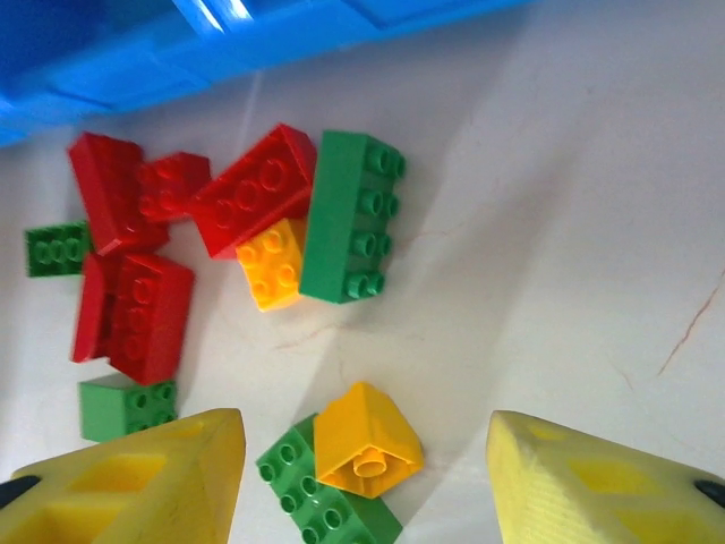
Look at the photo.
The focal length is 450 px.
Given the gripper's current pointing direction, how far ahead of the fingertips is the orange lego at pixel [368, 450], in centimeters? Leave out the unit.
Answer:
5.6
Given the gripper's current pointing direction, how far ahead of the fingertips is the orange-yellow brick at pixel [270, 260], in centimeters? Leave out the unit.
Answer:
10.6
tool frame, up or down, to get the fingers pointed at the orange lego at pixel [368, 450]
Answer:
down
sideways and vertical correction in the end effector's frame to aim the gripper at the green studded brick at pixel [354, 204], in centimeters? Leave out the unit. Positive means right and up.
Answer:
[-0.5, 2.2]
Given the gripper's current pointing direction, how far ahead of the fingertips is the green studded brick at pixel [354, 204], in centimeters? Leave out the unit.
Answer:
8.6
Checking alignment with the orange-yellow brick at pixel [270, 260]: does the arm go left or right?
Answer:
left
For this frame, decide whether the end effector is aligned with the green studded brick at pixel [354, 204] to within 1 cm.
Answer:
No.
